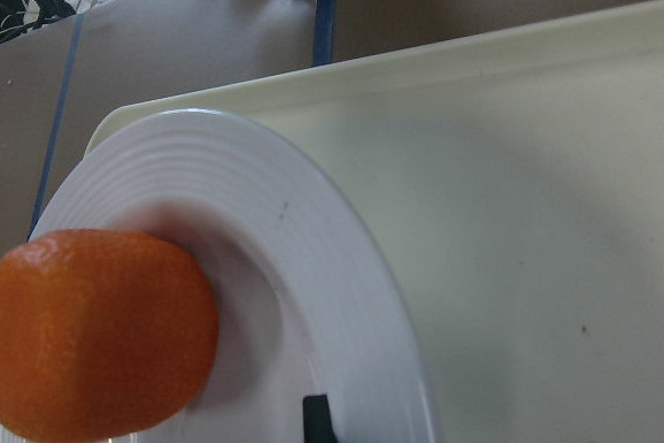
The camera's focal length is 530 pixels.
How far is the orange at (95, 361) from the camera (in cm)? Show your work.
Physical span ≈ 6.4 cm
Edges: (95, 229), (95, 440)
Span in pixels = 440 - 229 = 211 px
Distance from the camera = focal length · physical span / span in pixels = 530 · 6.4 / 211 = 16.1 cm
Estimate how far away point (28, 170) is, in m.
0.42
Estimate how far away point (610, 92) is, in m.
0.17
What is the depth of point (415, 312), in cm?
20.0
